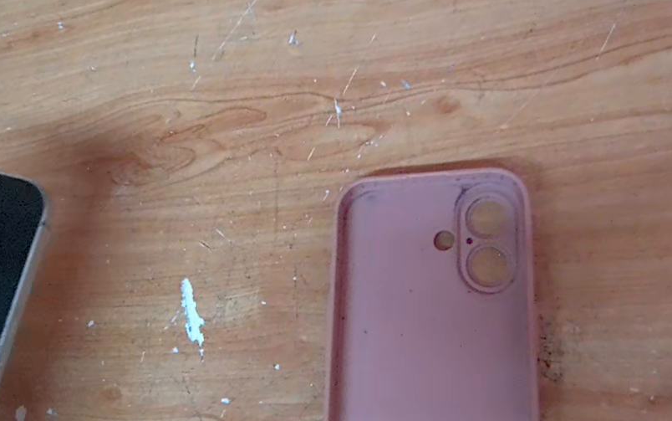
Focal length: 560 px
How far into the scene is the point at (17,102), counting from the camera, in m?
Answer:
Approximately 0.299 metres.
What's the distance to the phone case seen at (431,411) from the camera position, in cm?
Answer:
Approximately 20.1 centimetres.
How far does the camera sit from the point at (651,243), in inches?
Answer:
Approximately 8.1 inches.
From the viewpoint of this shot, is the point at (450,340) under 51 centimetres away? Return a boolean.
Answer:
True
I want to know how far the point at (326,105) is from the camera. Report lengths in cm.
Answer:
Approximately 25.6 centimetres.
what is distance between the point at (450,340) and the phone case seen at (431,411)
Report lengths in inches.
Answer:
Approximately 1.0 inches.
